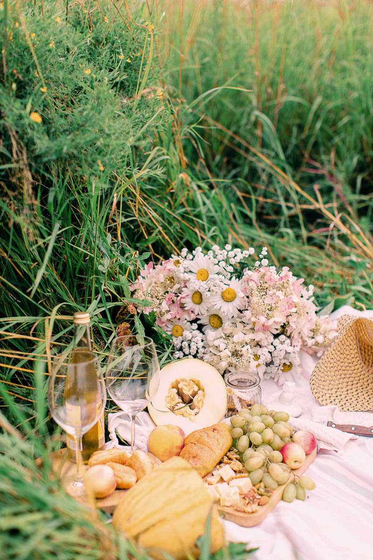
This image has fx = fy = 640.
Looking through the camera, the wine glass at (76, 402) is about 0.953 m away.
Going straight from the wine glass at (76, 402) to the bouquet of flowers at (235, 310) covers 0.471 m.
The depth of the grape bunch is 1.083 m.
The croissant at (207, 447) sits 1.081 m from the camera.
Relative to the camera, the wine bottle at (98, 429) sits at a depth of 1.077 m.
